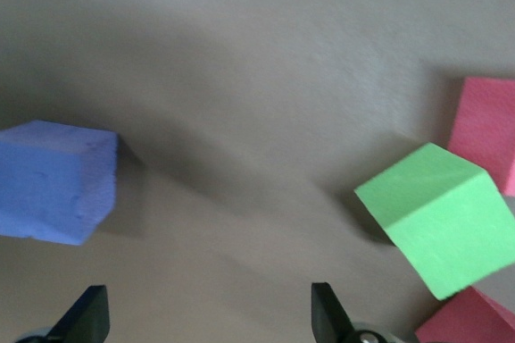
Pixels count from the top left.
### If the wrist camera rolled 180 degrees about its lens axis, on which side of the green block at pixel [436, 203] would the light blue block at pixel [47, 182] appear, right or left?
right

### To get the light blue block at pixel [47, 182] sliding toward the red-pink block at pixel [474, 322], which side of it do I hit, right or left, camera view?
left

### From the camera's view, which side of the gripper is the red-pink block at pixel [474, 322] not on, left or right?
left

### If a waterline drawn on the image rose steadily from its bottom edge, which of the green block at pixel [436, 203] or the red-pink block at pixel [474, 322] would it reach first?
the red-pink block

